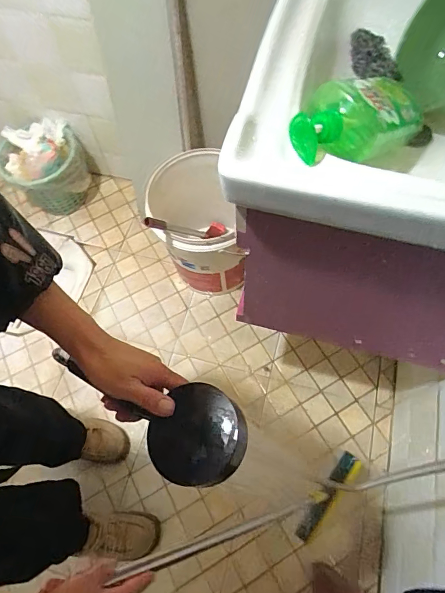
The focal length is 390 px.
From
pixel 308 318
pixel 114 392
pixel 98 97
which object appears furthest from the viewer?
pixel 98 97

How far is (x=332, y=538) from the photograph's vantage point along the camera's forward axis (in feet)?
3.13

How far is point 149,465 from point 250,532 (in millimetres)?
307

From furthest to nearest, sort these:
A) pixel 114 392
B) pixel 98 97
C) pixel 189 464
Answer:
1. pixel 98 97
2. pixel 114 392
3. pixel 189 464

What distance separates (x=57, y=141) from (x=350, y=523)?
4.795ft

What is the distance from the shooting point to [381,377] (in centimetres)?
112.4

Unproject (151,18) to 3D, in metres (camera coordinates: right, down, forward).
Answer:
(-0.177, -0.690, 0.955)

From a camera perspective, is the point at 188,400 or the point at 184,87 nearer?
the point at 188,400

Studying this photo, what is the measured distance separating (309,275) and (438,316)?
0.691ft

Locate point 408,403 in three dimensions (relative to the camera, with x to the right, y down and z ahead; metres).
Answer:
(0.487, 0.281, 1.009)

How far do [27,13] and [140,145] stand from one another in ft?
1.41

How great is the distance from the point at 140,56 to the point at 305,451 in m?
1.17

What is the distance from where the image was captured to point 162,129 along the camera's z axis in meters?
1.18

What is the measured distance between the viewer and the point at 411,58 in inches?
29.64

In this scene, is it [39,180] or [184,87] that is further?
[39,180]

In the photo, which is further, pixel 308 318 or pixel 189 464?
pixel 308 318

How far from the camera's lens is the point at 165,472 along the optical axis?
13.41 inches

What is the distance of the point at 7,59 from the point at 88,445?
115.6 centimetres

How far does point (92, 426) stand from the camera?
1.05 metres

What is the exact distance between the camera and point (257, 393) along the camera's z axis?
1123mm

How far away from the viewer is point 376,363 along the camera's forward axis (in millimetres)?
1139

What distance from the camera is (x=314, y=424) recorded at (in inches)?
42.20

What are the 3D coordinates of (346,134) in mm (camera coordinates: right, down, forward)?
(168, -220, 523)
